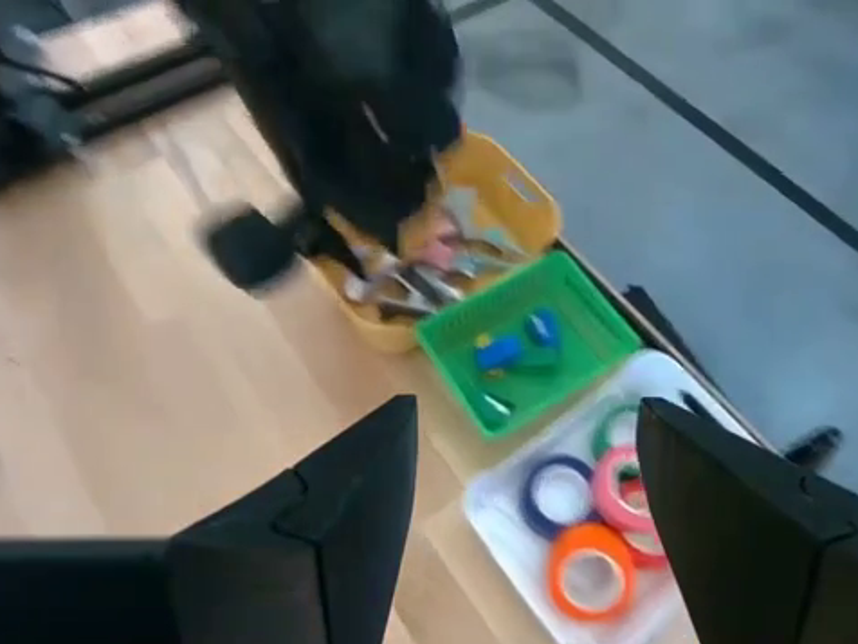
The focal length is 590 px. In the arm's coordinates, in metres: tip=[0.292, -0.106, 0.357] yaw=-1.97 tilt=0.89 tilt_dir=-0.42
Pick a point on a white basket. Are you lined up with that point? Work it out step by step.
White basket: at (500, 506)
Spot straight below the gripper: (483, 600)
Offset right in the picture ≈ 0.014 m
Offset up in the picture ≈ 0.068 m
Picture right, in the arm's axes = (cos(yaw), sin(yaw)) = (cos(-1.97), sin(-1.97)) = (-0.389, -0.921)
Picture up, in the arm's axes = (-sin(yaw), cos(yaw)) = (0.921, -0.389)
Move = offset right · picture right + offset up · picture up = 0.014 · (-0.389, -0.921) + 0.068 · (0.921, -0.389) = (0.057, -0.039) m
Target = tip + move = (0.292, -0.106) + (0.057, -0.039) = (0.349, -0.145) m
Distance to move = √(0.057² + (-0.039)²) = 0.069 m
Lined up (within 0.02 m)? 0.069 ≥ 0.02, so no
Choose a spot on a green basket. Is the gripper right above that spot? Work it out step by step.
Green basket: at (509, 343)
Spot straight below the gripper: (483, 600)
Offset right in the picture ≈ 0.021 m
Offset up in the picture ≈ 0.191 m
Picture right, in the arm's axes = (cos(yaw), sin(yaw)) = (cos(-1.97), sin(-1.97)) = (-0.389, -0.921)
Picture up, in the arm's axes = (-sin(yaw), cos(yaw)) = (0.921, -0.389)
Move = offset right · picture right + offset up · picture up = 0.021 · (-0.389, -0.921) + 0.191 · (0.921, -0.389) = (0.168, -0.094) m
Target = tip + move = (0.292, -0.106) + (0.168, -0.094) = (0.460, -0.200) m
Distance to move = √(0.168² + (-0.094)²) = 0.193 m
Lined up (within 0.02 m)? 0.193 ≥ 0.02, so no
